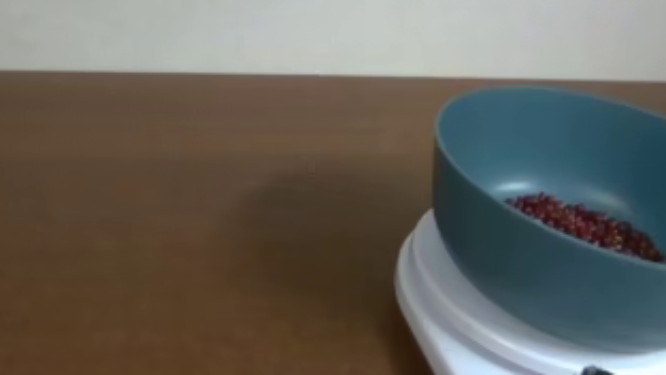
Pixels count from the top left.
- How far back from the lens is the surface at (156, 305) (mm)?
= 355
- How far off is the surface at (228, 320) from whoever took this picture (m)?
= 0.355
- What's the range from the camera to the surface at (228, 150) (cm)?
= 50.8
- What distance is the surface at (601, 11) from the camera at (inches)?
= 28.1
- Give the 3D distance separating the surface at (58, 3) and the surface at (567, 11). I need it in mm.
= 482
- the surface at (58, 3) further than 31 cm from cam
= Yes.
